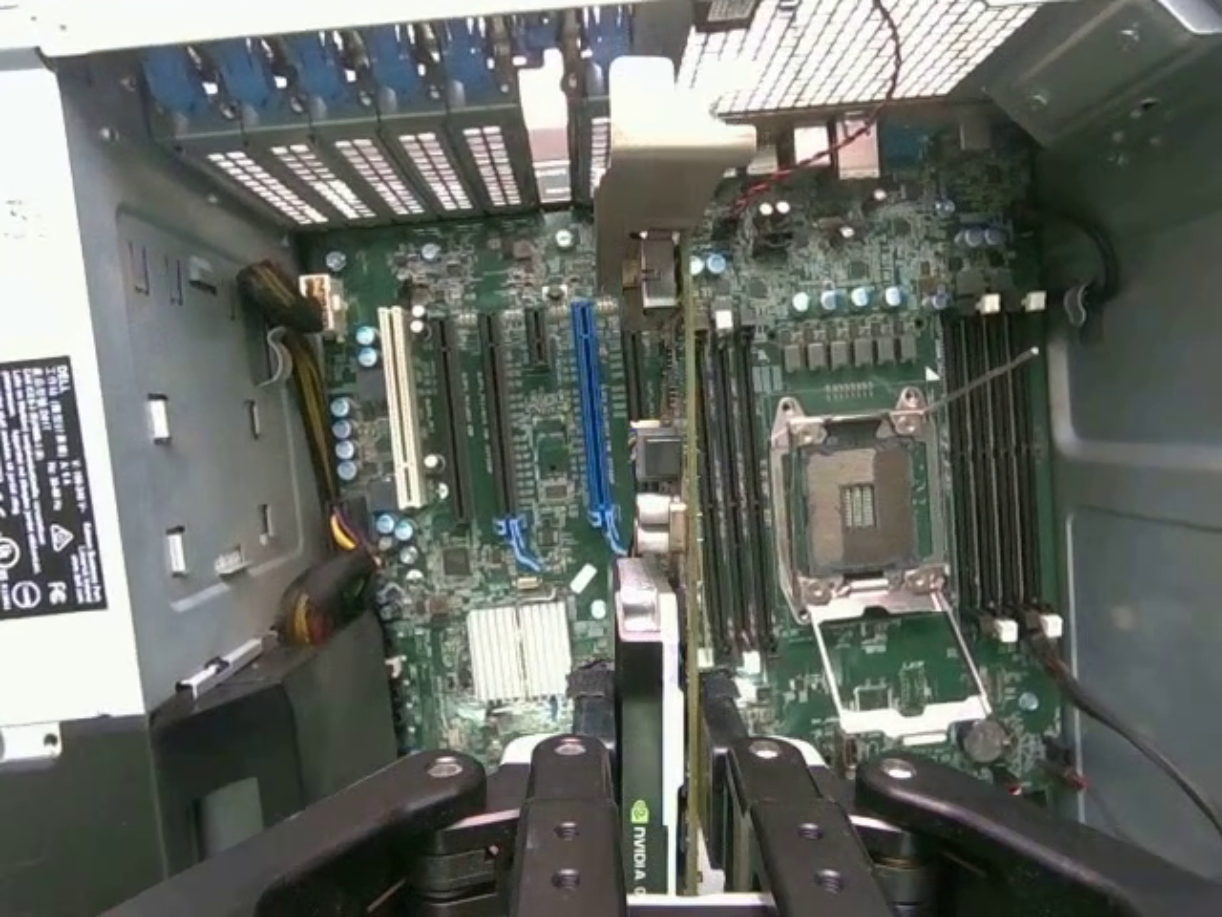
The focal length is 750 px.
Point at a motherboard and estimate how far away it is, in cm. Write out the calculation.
Pixel: (493, 386)
Edges: (346, 489), (1046, 454)
Apparent size = √((1046 - 346)² + (489 - 454)²) = 701 px
True size ≈ 31.7 cm
Distance = focal length × true size / apparent size = 750 × 31.7 / 701 = 33.9 cm
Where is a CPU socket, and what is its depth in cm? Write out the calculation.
Pixel: (854, 553)
Edges: (841, 415), (902, 738)
Apparent size = √((902 - 841)² + (738 - 415)²) = 329 px
True size ≈ 13.7 cm
Distance = focal length × true size / apparent size = 750 × 13.7 / 329 = 31.2 cm
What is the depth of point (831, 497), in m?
0.338
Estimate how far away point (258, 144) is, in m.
0.230
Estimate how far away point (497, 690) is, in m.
0.336
